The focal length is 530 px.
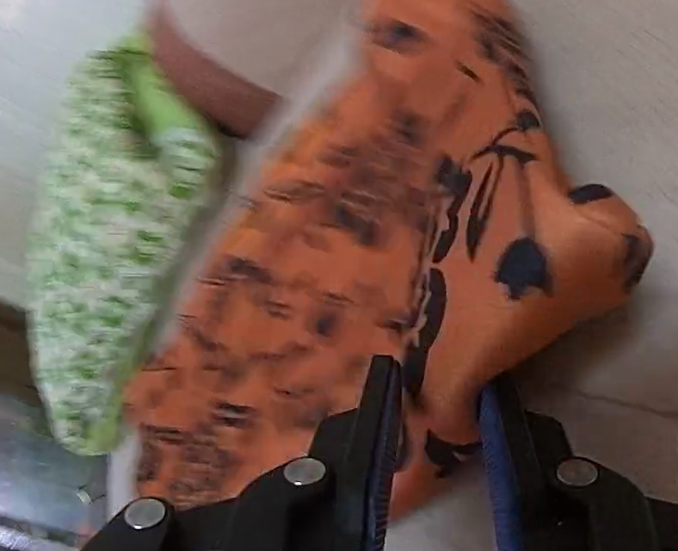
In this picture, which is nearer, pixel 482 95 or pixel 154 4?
pixel 482 95

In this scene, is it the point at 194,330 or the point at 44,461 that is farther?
the point at 44,461

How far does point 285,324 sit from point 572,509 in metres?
0.224

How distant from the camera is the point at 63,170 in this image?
23.79 inches

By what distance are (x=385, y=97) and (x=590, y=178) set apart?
0.392ft

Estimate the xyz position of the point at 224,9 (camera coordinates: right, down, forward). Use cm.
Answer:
(-13.8, -28.9, 52.7)

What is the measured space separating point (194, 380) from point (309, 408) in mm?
165

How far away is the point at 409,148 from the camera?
229 mm

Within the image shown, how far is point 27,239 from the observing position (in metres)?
1.154

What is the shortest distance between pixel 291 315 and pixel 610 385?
17.5 centimetres

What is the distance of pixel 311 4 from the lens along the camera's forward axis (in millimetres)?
510

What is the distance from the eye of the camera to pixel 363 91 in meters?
0.287

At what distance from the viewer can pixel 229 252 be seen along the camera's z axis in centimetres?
38.9

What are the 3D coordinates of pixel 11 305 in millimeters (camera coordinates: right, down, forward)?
(-855, 94, 1180)

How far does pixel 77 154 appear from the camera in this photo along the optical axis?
1.917ft

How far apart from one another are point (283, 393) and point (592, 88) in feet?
0.652

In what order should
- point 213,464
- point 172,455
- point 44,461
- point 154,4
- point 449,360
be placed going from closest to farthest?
1. point 449,360
2. point 213,464
3. point 172,455
4. point 154,4
5. point 44,461

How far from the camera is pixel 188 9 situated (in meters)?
0.543

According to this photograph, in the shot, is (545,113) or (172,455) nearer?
(545,113)

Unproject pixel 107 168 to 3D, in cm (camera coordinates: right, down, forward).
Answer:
(-26.4, -11.3, 54.7)

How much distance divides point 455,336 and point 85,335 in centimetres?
60.8

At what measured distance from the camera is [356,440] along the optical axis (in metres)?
0.090

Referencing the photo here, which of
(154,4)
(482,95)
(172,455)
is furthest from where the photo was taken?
(154,4)
